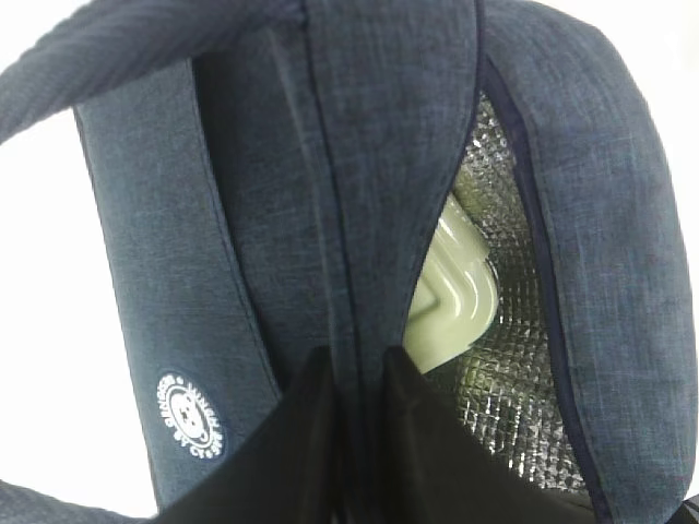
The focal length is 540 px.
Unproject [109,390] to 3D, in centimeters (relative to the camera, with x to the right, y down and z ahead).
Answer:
(-14.3, 8.7, 32.2)

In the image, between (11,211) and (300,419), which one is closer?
(300,419)

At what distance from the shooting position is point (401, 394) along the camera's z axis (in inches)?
3.73

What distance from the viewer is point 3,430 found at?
0.313 meters

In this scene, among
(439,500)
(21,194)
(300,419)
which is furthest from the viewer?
(21,194)

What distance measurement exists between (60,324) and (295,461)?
28.8 cm

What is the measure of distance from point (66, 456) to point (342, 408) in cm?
29.1

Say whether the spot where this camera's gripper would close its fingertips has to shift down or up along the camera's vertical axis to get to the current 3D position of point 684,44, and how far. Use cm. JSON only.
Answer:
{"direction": "up", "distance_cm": 15.7}

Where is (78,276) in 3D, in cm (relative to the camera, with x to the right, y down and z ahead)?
(-15.6, 1.9, 31.1)

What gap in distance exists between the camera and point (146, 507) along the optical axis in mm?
335

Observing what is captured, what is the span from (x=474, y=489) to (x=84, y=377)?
1.011 ft

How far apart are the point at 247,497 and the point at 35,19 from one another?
0.308 metres

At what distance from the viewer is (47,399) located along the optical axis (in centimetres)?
31.7

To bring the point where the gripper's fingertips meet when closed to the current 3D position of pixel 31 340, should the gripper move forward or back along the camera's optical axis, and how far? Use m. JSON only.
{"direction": "forward", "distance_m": 0.192}

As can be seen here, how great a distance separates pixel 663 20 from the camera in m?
0.335

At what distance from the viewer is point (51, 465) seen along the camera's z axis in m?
0.319

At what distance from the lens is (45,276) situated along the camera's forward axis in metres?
0.309

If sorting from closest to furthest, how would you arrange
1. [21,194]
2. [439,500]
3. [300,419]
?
[439,500] → [300,419] → [21,194]

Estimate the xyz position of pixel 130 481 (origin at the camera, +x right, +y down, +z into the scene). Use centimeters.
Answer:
(-13.4, 14.5, 33.0)

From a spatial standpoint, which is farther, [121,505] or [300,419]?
[121,505]

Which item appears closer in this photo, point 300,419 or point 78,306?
point 300,419

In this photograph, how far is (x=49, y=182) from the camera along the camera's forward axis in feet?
0.991

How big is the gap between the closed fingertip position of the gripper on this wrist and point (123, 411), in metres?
0.256

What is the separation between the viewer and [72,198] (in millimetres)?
304

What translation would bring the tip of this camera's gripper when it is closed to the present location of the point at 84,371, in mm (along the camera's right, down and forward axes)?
(-158, 43, 198)

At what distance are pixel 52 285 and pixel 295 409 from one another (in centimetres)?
27.3
